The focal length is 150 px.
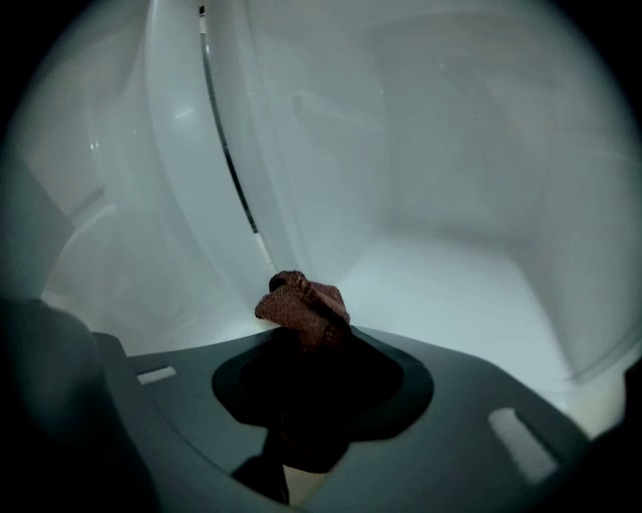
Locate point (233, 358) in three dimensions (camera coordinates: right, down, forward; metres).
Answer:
(-0.038, 0.045, 0.051)

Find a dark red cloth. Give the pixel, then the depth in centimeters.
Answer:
[302, 306], 8.7 centimeters

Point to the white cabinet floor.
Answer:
(451,292)

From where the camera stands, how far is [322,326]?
8.3 cm

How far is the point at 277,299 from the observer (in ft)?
0.294

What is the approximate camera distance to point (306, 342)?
83 millimetres

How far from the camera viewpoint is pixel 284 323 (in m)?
0.085

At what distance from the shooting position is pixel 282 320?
85 mm

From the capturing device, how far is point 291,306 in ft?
0.287

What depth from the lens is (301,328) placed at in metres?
0.083

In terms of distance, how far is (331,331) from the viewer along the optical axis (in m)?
0.082
